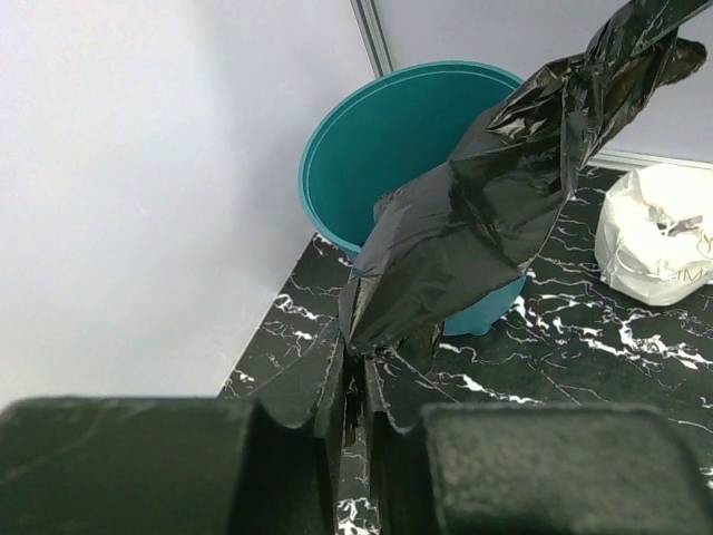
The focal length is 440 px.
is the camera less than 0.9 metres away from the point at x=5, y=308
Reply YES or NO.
YES
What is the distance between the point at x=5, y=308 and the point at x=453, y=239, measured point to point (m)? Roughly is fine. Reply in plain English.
The point at x=453, y=239 lies at a distance from the point at x=5, y=308 of about 0.44 metres.
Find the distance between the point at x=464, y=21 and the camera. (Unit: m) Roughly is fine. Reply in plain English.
In this image, the depth of the point at x=464, y=21 is roughly 0.65 metres.
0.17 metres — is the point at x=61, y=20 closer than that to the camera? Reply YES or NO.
NO
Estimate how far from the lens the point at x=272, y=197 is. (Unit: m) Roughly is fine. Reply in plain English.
The camera sees the point at x=272, y=197 at a depth of 0.65 metres.
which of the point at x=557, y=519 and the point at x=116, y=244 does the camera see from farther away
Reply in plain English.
When the point at x=557, y=519 and the point at x=116, y=244 are compared by camera distance, the farther is the point at x=116, y=244.
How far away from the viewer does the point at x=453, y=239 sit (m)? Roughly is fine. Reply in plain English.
Seen from the camera, the point at x=453, y=239 lies at a depth of 0.14 metres.
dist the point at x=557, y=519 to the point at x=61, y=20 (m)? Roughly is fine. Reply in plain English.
The 3D distance between the point at x=557, y=519 and the point at x=61, y=20 comes to 0.50 metres.
